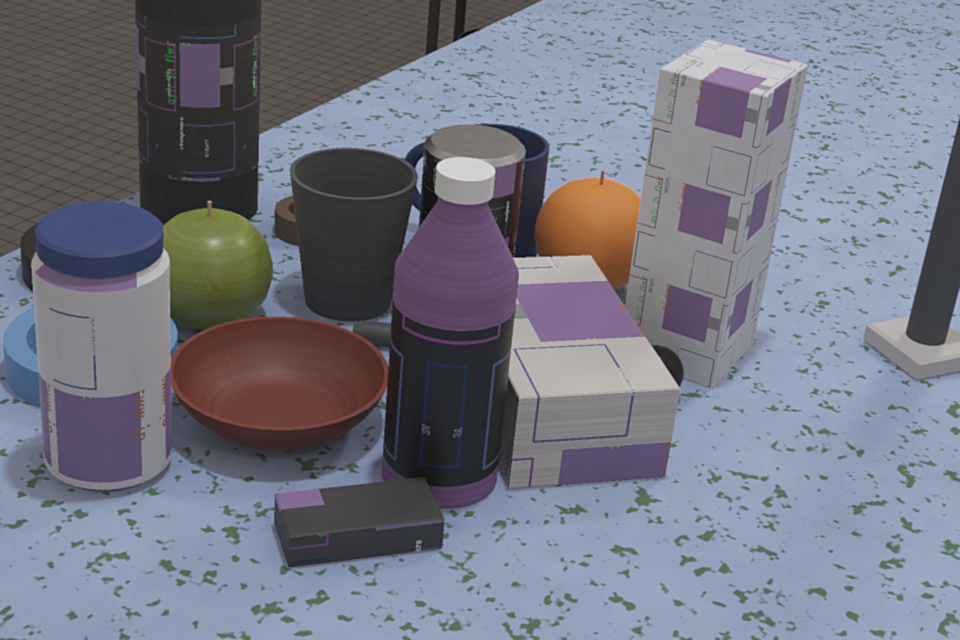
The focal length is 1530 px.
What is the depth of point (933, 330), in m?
1.021
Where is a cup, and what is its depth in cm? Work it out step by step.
Pixel: (350, 228)
Opposite edges: (354, 148), (354, 321)
Apparent size = 321 - 148 = 173 px
Real size ≈ 11.8 cm
Distance from the camera = focal length × real size / apparent size = 1530 × 11.8 / 173 = 104.4 cm
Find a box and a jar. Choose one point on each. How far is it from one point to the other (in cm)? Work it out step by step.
Box: at (712, 202), depth ≈ 93.0 cm
Jar: at (103, 344), depth ≈ 78.0 cm
Gap in the image plane ≈ 34.4 cm
Depth gap = 93.0 - 78.0 = 15.0 cm
Distance = √(gap in the image plane² + depth gap²) = √(34.4² + 15.0²) = 37.5 cm
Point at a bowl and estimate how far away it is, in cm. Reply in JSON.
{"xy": [278, 380], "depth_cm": 93.7}
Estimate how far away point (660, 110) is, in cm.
92.4
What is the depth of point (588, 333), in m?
0.906
